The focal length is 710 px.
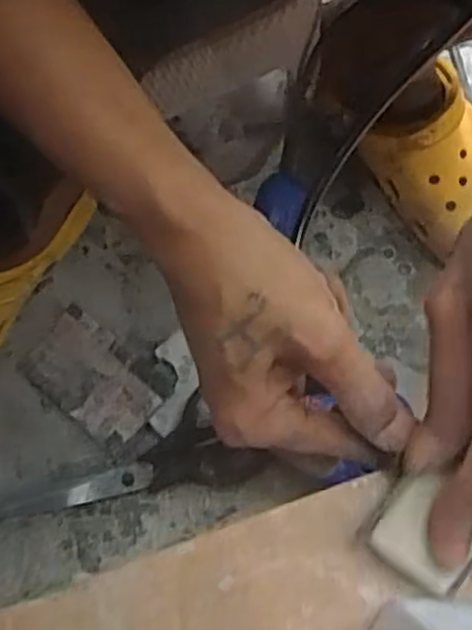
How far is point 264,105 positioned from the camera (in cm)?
63.3

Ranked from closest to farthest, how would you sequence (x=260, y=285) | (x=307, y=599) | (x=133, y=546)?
(x=260, y=285) < (x=307, y=599) < (x=133, y=546)

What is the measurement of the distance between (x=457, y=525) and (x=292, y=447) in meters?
0.070

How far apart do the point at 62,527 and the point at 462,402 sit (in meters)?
0.393

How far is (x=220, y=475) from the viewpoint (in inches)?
22.22

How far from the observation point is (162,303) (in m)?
0.593

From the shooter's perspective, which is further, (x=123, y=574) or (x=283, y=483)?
(x=283, y=483)

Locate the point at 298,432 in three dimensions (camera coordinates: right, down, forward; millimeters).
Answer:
(25, 47, 289)

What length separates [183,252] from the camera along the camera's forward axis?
27.0 cm

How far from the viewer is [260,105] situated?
2.076 feet

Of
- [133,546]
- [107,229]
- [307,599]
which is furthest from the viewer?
[107,229]

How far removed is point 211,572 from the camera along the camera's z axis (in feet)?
0.972

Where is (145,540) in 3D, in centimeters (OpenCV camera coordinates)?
(-6.9, 17.2, 55.4)

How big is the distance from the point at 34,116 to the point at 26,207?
0.245ft

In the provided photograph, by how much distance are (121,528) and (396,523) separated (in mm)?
324

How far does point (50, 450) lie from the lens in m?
0.570

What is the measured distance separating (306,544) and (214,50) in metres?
0.301

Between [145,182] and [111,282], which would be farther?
[111,282]

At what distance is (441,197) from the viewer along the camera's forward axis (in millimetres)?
555

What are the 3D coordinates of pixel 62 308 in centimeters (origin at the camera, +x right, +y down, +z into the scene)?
(-14.3, -0.6, 59.0)

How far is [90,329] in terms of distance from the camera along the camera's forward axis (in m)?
0.577

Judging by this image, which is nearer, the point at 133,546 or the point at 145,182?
the point at 145,182

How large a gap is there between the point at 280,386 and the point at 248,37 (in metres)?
0.262
